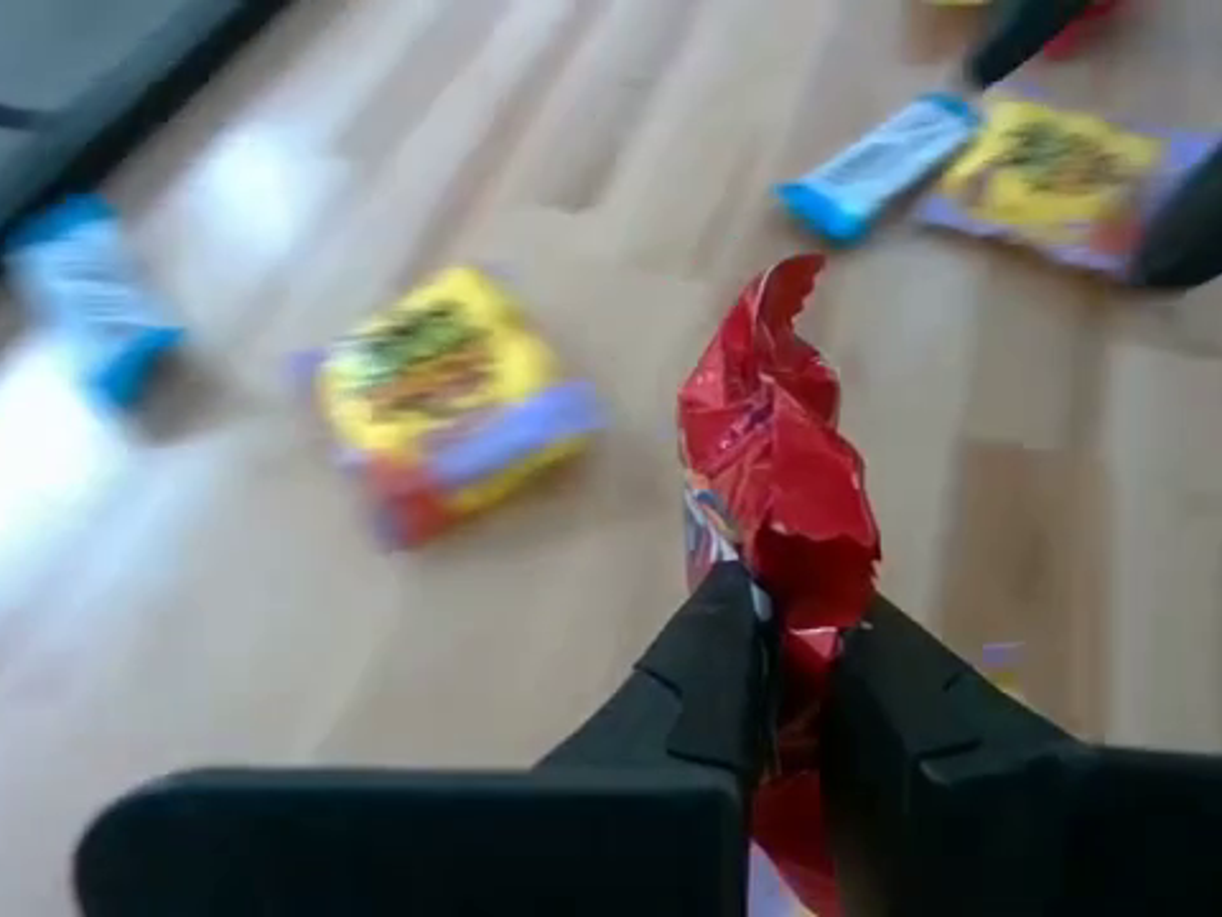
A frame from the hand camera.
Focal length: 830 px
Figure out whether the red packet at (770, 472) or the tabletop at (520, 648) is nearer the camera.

The red packet

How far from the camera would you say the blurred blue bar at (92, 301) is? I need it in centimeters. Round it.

25 centimeters

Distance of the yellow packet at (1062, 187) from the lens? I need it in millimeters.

277 millimeters

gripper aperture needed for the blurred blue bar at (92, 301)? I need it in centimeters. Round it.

3 centimeters

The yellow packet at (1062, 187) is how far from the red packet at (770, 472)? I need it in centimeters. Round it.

24 centimeters

